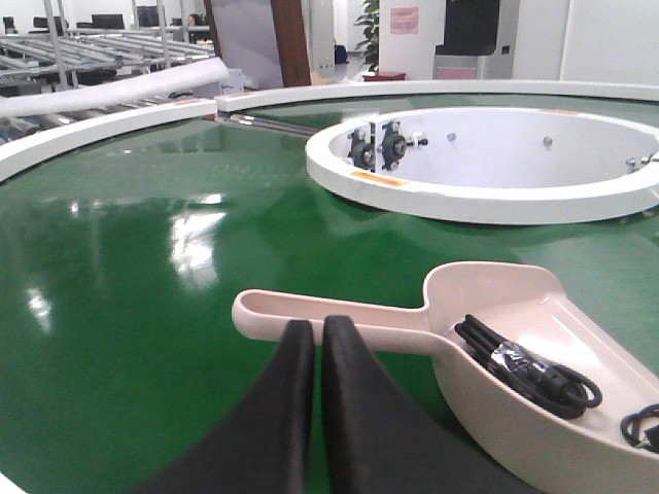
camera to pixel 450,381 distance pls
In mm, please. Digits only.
302
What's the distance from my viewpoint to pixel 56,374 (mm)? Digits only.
378
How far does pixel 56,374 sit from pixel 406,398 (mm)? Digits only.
361
